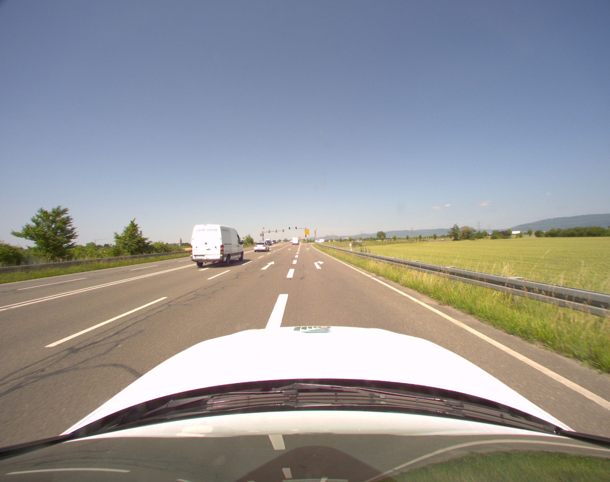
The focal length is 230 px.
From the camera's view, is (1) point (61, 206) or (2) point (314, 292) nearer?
(2) point (314, 292)

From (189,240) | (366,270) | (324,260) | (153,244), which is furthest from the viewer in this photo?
(153,244)

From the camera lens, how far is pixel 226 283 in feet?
28.2

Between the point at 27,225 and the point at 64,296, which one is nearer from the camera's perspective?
the point at 64,296

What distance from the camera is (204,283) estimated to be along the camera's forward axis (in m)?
8.62

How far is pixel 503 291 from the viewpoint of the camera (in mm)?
4526

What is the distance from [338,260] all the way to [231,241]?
315 inches

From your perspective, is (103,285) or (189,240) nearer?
(103,285)

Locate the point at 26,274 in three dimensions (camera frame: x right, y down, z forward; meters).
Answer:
(-15.56, 1.87, 12.55)

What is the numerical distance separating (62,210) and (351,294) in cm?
2712

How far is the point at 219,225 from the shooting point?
1380cm

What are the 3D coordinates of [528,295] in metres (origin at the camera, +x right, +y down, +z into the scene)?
(3.80, 0.96, 3.96)

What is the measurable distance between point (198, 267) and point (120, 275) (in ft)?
12.2

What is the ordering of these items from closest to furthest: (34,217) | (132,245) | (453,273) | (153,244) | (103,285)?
(453,273) < (103,285) < (34,217) < (132,245) < (153,244)

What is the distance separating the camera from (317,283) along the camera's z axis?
821cm

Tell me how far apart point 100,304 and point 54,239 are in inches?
824

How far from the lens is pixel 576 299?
3.39 metres

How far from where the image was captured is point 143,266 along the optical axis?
18.1 meters

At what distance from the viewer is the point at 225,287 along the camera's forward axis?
7.76 metres

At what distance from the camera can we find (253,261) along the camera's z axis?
59.7ft

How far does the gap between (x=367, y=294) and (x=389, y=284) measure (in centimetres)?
166

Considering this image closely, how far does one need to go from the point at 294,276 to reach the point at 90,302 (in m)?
6.51

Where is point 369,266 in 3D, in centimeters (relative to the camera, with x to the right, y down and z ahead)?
(308, 134, 1174)
